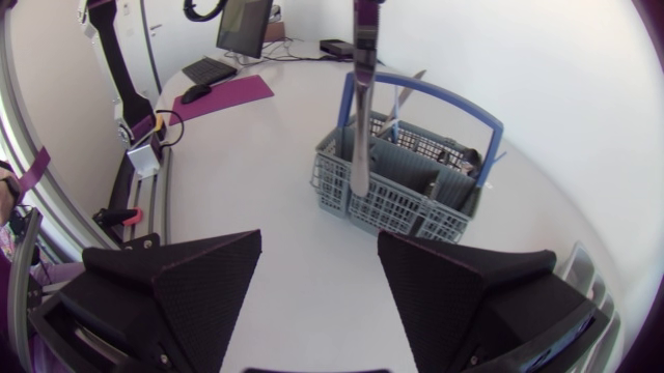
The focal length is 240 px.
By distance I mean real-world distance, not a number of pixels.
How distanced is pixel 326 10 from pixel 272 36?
0.968m

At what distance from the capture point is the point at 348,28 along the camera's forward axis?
3.710 ft

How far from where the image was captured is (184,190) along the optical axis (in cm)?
41.1

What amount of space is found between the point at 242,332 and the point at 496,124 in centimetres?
38.4

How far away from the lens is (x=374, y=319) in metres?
0.252

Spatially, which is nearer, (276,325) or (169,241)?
(276,325)

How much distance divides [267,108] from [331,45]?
66.4cm

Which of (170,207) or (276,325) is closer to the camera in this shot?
(276,325)

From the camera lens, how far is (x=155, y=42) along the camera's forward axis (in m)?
1.843

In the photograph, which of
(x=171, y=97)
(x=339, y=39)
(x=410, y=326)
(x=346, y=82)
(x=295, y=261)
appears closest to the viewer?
(x=410, y=326)

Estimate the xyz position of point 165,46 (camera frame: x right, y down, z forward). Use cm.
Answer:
(-177.0, -145.4, 192.8)

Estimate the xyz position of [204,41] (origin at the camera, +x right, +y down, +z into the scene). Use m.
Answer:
(-1.323, -1.498, 2.110)

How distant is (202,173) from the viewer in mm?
447

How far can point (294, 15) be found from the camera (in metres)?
1.678

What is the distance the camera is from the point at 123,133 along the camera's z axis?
32.2 cm

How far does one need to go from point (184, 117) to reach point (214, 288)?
721mm

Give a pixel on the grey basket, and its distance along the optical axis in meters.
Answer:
[415,213], 0.261 meters

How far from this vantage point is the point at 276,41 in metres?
1.407
